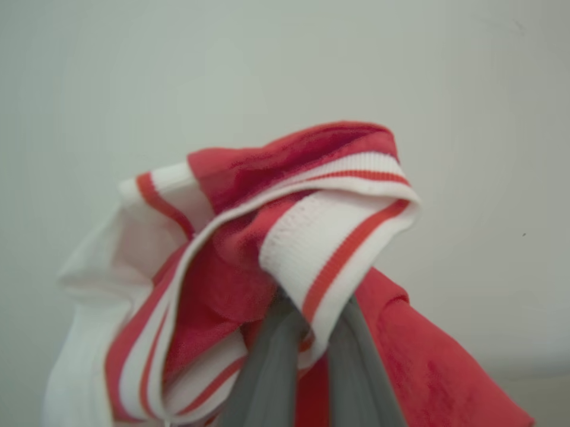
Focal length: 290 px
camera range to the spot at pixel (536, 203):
0.38 meters
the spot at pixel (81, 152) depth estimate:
0.35 meters
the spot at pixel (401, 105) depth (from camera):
0.35 meters
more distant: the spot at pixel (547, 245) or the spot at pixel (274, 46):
the spot at pixel (547, 245)
